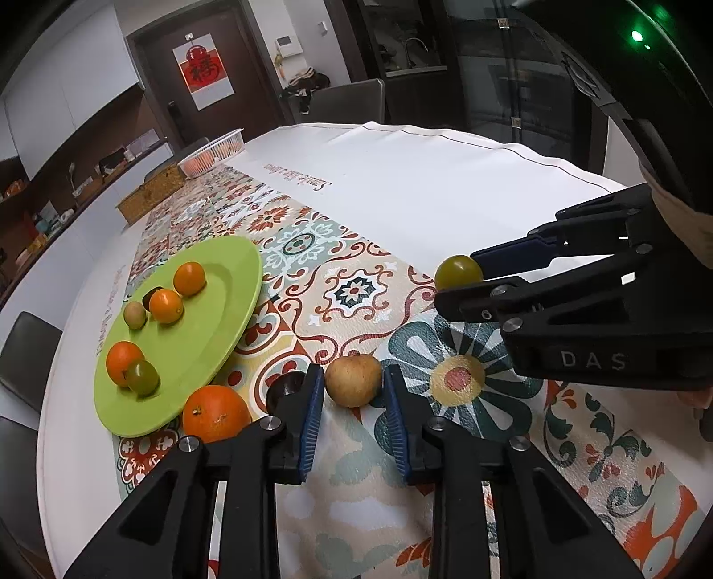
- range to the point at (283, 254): 0.242 metres
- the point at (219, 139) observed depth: 0.836 metres
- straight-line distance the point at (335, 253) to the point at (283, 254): 0.054 metres
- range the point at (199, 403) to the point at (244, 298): 0.086 metres
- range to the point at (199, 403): 0.116 metres
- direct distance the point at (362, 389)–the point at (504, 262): 0.104 metres
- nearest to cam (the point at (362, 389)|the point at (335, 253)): The point at (362, 389)
